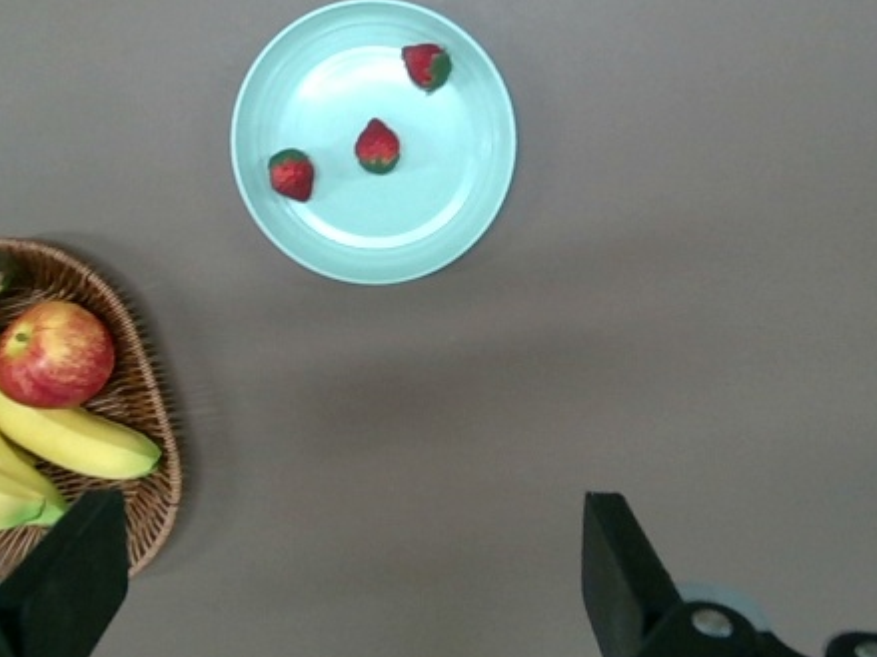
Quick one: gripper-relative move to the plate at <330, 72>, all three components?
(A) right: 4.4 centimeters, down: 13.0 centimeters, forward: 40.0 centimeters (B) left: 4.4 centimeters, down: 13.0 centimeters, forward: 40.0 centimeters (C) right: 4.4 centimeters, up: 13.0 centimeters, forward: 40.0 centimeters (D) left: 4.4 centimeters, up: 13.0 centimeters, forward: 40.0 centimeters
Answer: D
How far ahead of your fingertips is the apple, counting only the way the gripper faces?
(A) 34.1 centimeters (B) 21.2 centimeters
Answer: A
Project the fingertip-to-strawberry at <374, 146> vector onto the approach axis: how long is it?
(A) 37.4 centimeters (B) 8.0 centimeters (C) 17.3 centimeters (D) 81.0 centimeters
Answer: A
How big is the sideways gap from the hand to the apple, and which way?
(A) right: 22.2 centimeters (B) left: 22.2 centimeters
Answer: B
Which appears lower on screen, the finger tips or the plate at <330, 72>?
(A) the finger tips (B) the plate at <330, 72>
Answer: A
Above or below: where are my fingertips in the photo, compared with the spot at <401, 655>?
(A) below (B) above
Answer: B
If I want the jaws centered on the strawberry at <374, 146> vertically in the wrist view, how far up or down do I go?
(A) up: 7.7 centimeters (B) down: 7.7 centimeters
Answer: A
